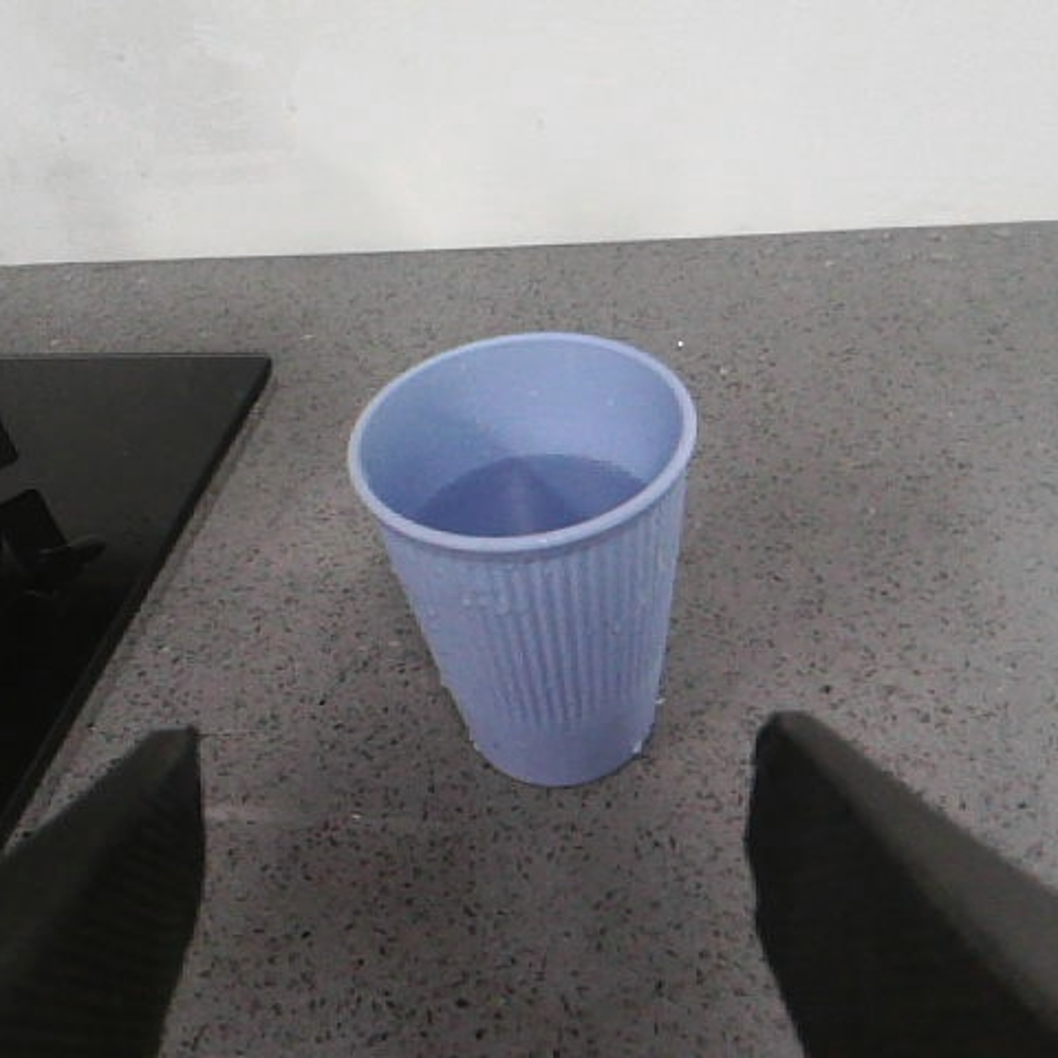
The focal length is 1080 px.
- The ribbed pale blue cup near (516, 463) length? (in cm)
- about 11.7 centimeters
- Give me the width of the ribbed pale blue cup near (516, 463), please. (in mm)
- about 72 millimeters
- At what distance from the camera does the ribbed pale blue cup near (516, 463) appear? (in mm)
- about 302 millimeters
